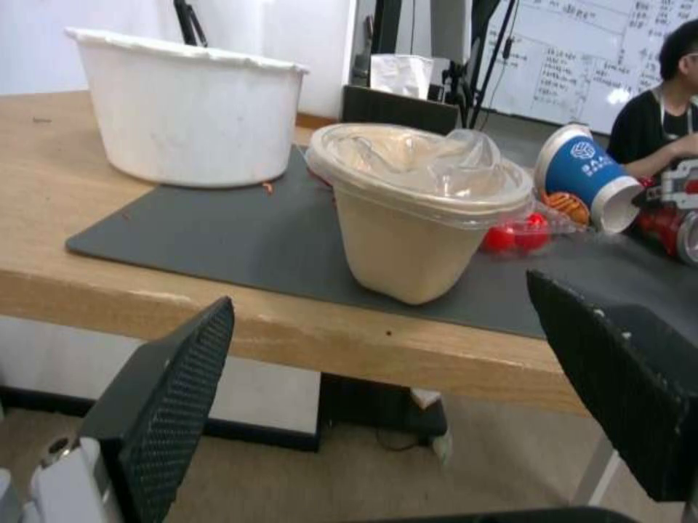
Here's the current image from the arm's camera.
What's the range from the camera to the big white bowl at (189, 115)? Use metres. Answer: 0.295 m.
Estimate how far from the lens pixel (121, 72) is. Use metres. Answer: 0.280 m.
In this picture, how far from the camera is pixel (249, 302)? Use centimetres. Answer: 19.9 cm.
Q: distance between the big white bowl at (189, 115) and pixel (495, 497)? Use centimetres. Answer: 116.2 cm.
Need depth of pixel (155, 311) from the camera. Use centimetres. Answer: 19.1 cm.
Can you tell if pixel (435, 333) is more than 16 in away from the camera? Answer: No.
